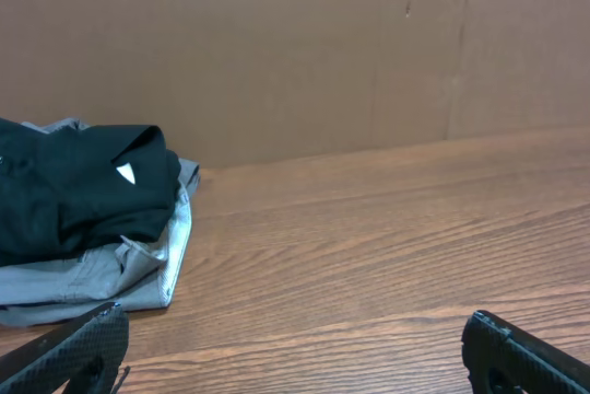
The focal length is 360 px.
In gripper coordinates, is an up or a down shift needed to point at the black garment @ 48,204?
It's down in the gripper's frame.
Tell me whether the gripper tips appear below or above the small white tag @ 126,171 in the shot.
In the shot, the gripper tips are below the small white tag @ 126,171.
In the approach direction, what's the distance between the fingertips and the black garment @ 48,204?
The black garment @ 48,204 is 21.9cm ahead.
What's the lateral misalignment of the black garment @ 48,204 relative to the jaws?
Roughly 23.1cm left for the black garment @ 48,204.
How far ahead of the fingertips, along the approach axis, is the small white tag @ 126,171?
Roughly 29.9cm ahead of the tips.
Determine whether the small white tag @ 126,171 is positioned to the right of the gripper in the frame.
no
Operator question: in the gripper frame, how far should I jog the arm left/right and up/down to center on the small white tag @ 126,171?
Move 19.4cm left and 7.6cm down.
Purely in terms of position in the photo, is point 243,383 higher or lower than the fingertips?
Point 243,383 is lower in the photo.
